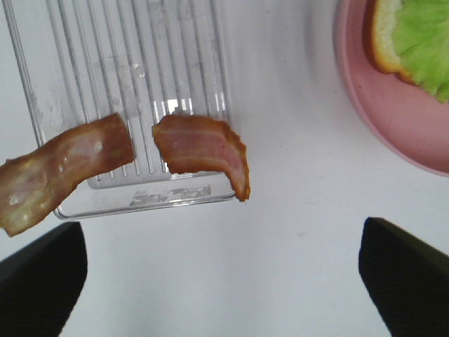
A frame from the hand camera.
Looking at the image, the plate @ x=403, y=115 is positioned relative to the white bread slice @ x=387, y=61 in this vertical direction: down.
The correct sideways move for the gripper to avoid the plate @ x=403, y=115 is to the left.
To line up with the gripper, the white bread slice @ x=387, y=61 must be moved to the left in this image.
